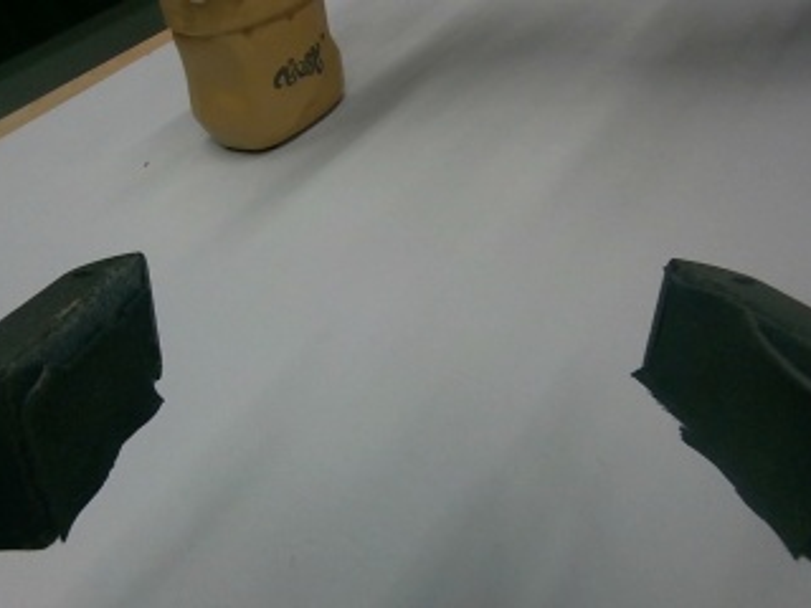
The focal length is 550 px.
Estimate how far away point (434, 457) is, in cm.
15.0
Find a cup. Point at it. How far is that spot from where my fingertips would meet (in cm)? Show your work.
Where the fingertips would meet: at (412, 335), depth ~ 11.2 cm
Cup: at (257, 69), depth ~ 25.6 cm
Forward = object depth - fingertip depth = 25.6 - 11.2 = 14.4 cm
Right of the fingertips ~ -5.9 cm
Down from the fingertips ~ -11.6 cm
Distance = sqrt(forward**2 + right**2 + down**2) = sqrt(14.4**2 + (-5.9)**2 + (-11.6)**2) = 19.4 cm
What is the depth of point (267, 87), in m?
0.262
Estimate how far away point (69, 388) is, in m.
0.073
